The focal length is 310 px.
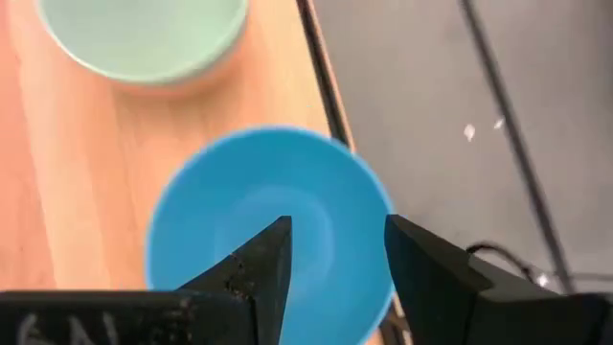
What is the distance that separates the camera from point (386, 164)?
130.2 centimetres

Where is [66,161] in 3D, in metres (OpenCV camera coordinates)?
(-0.245, -0.013, 0.312)

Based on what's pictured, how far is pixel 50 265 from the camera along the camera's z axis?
11.59 inches

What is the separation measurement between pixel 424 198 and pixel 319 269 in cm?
118.0

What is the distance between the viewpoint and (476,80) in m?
1.458

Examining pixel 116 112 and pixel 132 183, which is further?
pixel 116 112

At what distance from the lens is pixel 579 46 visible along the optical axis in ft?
5.269

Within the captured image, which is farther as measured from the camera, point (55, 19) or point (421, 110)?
point (421, 110)

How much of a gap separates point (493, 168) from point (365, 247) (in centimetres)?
142.4

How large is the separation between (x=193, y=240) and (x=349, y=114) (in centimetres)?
115.3

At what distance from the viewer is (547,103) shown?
1.505 metres

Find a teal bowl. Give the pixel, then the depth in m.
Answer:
(268, 177), 0.239 m

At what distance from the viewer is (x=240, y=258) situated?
0.072m

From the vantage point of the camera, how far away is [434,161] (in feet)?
4.413

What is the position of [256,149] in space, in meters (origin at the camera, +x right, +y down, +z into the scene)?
(-0.037, -0.018, 0.221)

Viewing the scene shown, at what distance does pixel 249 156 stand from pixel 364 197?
0.087 meters

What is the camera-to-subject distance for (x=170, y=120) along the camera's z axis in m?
0.295

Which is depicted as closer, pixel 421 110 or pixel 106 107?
pixel 106 107
